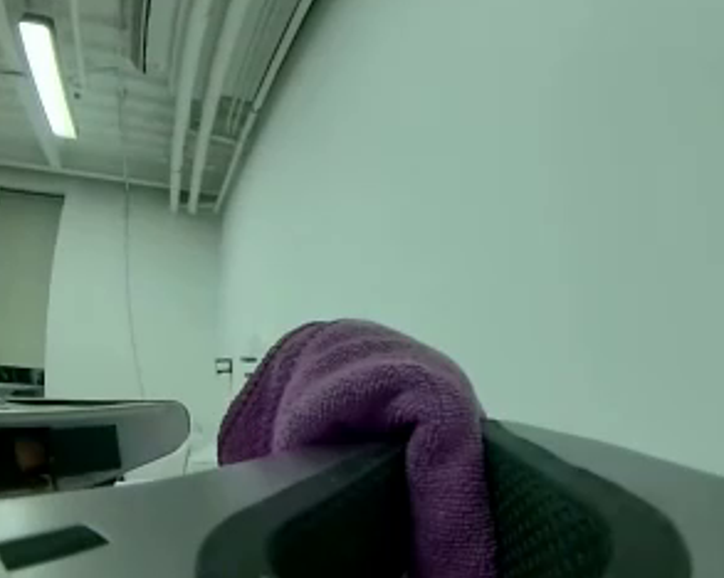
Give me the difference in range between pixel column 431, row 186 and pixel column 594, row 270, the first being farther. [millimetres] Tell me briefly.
Pixel column 431, row 186 sits 301 mm further back.
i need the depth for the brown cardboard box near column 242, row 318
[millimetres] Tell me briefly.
I can't see the brown cardboard box here.
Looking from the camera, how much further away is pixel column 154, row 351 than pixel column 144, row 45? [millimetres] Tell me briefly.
It's 1498 mm farther away.
